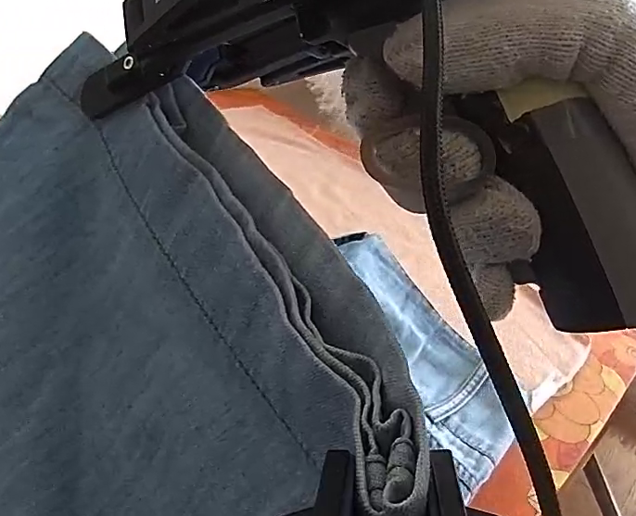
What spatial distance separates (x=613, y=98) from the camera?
0.408ft

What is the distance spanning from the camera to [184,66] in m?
0.19

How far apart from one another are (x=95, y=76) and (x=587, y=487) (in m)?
0.92

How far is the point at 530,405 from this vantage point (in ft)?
1.28

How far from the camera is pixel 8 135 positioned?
0.22 meters

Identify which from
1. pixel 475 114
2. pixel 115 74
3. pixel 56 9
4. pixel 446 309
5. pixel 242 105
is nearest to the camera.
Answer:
pixel 475 114

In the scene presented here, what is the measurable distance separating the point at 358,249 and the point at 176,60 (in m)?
0.25

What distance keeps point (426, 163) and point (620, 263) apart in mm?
57

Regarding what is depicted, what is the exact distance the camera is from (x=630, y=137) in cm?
12.8

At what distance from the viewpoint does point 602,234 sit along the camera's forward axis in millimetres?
132

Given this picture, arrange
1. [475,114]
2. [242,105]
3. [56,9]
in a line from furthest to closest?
[242,105] > [56,9] > [475,114]

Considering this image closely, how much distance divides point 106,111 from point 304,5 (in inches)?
3.86

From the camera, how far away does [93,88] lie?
0.692 feet

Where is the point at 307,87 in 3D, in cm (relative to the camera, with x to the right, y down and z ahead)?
(-1.9, -24.5, 79.7)

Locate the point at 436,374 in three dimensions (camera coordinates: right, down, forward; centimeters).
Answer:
(7.8, 7.7, 36.6)

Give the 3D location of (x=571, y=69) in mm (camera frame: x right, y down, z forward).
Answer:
(60, -47, 123)

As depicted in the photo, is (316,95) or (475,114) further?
(316,95)

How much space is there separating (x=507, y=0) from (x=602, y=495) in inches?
29.33

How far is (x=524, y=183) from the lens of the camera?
0.462 ft

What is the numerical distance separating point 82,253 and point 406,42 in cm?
13.8

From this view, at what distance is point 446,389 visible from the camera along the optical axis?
0.35 m

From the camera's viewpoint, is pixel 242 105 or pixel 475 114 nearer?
pixel 475 114
